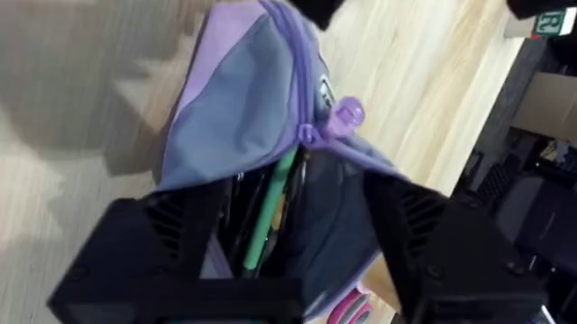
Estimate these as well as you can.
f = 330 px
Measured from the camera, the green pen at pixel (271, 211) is 20.6 cm away.
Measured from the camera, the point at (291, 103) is 18.4 cm away.
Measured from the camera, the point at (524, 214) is 193.8 cm away.
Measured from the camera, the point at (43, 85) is 17.1 cm away.
